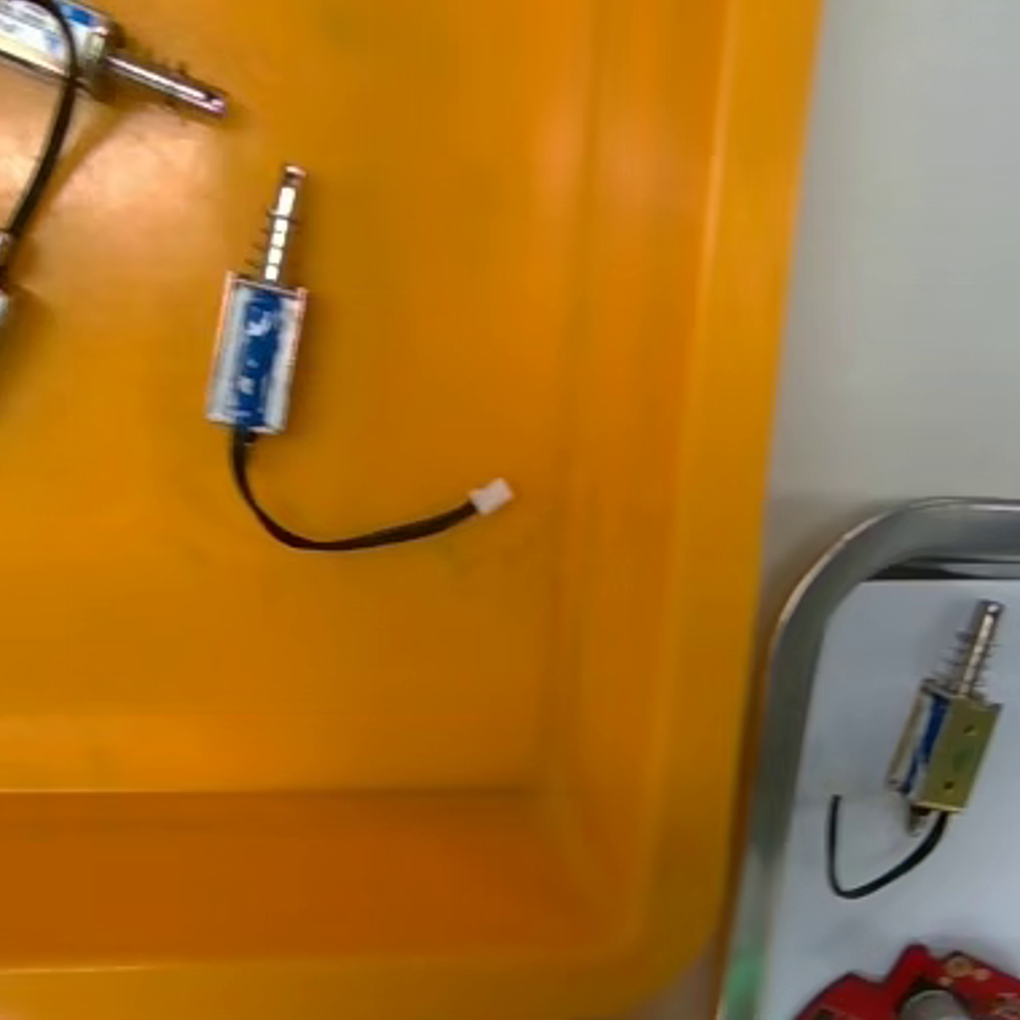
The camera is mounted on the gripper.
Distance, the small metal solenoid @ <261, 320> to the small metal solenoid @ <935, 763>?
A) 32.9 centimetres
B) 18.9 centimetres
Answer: B) 18.9 centimetres
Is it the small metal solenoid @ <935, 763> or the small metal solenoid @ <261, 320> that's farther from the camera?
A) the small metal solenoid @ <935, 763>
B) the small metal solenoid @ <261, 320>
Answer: A) the small metal solenoid @ <935, 763>
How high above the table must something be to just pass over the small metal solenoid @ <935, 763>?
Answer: 1.8 centimetres
